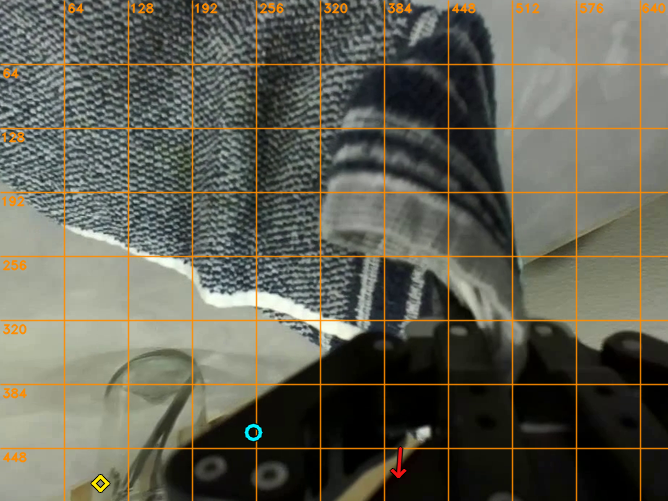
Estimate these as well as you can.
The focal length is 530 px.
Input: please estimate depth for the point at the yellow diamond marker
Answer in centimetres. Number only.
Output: 42.8
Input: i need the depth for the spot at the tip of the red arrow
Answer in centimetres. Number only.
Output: 8.7
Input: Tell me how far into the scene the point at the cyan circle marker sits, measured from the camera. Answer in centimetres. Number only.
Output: 9.4
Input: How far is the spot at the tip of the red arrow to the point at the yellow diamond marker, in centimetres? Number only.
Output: 41.6
